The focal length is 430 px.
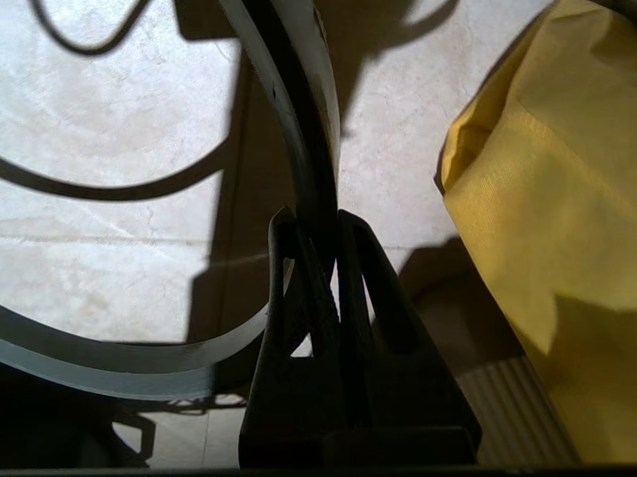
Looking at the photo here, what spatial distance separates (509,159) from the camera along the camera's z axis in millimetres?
277

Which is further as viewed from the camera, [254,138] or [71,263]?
[71,263]

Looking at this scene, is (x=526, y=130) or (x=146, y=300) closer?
(x=526, y=130)

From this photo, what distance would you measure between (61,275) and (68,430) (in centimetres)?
24.5

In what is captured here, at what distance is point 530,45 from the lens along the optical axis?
276 millimetres

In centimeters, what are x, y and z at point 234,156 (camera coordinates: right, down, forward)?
(-6.1, -6.0, 30.5)

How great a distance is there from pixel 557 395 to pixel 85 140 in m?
0.380

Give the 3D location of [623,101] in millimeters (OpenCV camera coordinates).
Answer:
(155, -70, 224)

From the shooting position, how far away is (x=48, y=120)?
0.858ft

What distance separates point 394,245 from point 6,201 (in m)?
0.321

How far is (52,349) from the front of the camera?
7.64 inches

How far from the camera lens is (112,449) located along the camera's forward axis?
0.562 m

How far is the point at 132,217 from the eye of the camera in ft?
1.080

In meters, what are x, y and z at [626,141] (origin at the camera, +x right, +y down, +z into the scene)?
(0.156, -0.049, 0.224)

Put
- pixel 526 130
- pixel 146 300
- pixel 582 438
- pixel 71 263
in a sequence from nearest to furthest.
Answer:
pixel 526 130, pixel 582 438, pixel 71 263, pixel 146 300

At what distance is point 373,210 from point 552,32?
17.4cm

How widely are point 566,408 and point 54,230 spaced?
408 mm

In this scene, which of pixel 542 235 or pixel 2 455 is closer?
pixel 542 235

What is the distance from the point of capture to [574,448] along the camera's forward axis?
325mm

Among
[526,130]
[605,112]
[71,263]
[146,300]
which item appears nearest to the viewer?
[605,112]

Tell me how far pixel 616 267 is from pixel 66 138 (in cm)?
34.6

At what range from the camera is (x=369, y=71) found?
27.8cm

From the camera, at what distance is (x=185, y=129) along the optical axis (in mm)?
282
